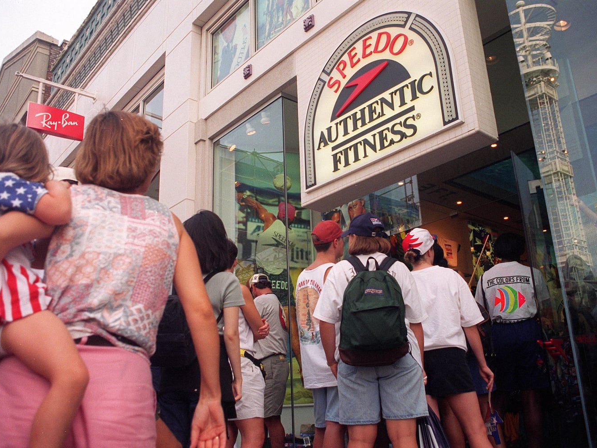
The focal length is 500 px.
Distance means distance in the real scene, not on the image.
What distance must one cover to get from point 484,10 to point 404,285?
4.36 m

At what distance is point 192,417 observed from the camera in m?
2.59

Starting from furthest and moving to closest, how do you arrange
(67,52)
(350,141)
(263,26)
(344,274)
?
(67,52)
(263,26)
(350,141)
(344,274)

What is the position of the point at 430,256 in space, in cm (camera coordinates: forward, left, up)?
(408, -107, -26)

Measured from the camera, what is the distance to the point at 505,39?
6.81 m

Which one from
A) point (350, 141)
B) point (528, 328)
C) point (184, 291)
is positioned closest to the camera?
point (184, 291)

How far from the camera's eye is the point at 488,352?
4790 millimetres

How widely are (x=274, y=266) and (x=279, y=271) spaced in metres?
0.13

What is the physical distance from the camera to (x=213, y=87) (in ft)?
29.1

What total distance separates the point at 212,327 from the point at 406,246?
2.66m

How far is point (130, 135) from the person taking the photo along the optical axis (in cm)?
182

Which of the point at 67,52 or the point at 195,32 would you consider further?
the point at 67,52

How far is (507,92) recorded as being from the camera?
7705 millimetres

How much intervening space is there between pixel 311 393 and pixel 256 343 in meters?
2.46

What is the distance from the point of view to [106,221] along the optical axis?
162cm

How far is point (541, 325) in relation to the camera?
4.38 metres

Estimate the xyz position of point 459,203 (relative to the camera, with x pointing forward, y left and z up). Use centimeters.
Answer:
(828, -264, 34)

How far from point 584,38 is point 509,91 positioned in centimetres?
365

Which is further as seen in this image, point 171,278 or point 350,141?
point 350,141

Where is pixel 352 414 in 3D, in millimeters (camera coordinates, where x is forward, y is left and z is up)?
(3029, -323, -1143)

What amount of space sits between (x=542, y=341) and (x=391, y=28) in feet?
11.8

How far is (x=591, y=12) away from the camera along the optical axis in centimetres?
418

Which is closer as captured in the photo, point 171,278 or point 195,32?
point 171,278
